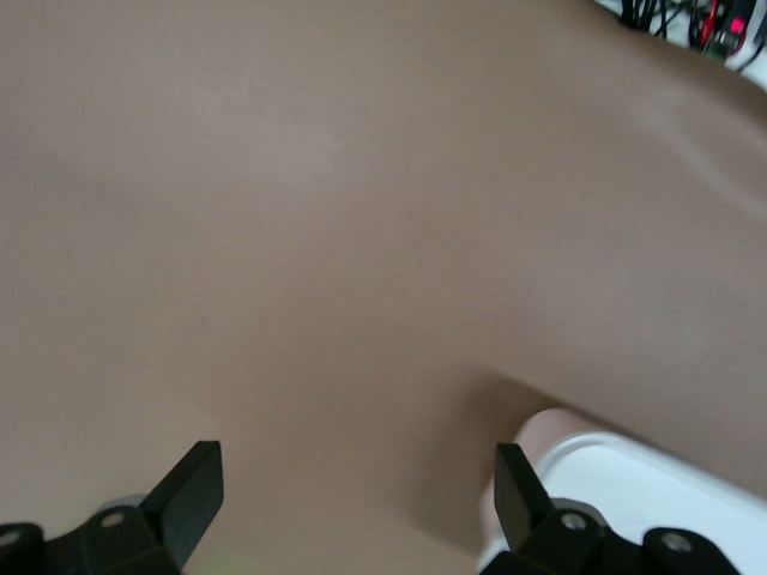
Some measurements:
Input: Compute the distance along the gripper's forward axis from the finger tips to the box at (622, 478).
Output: 30.2 centimeters
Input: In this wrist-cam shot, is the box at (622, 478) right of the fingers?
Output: Yes
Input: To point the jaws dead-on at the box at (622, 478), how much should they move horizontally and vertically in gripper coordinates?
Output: 25.4 centimeters to the right; 15.8 centimeters down
